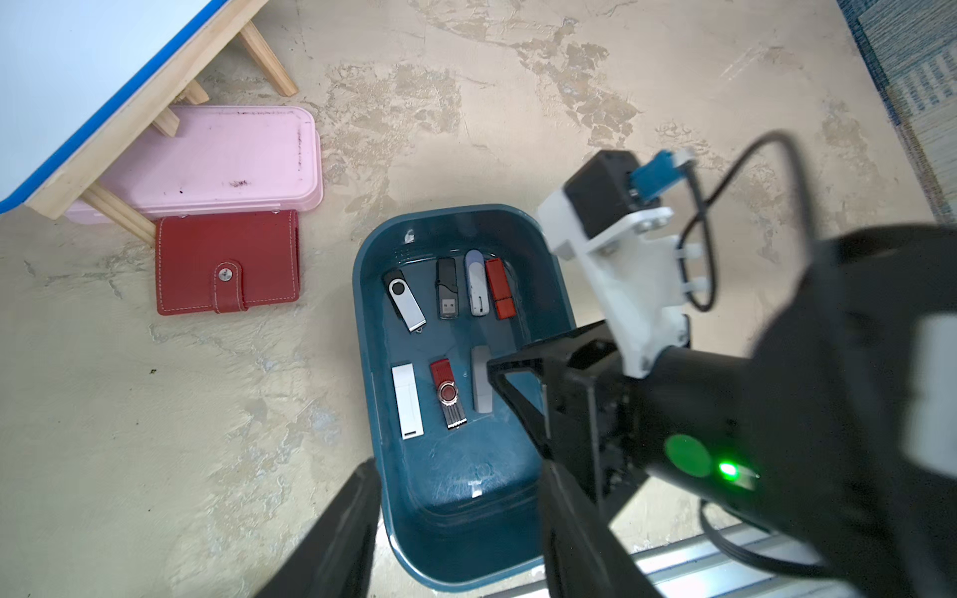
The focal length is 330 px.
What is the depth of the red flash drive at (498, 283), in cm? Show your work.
Actual size ≈ 5.5 cm
Endpoints: (492, 259), (508, 317)
Size in the image = √((508 - 492)² + (317 - 259)²) = 60 px
Depth = focal length · actual size / size in the image = 330 · 5.5 / 60 = 30.2 cm
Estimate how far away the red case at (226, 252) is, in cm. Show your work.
Actual size ≈ 7.8 cm
Endpoints: (225, 214), (230, 311)
Size in the image = √((230 - 225)² + (311 - 214)²) = 97 px
Depth = focal length · actual size / size in the image = 330 · 7.8 / 97 = 26.5 cm
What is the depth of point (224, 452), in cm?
25.8
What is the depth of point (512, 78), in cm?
39.5
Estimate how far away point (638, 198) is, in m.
0.147
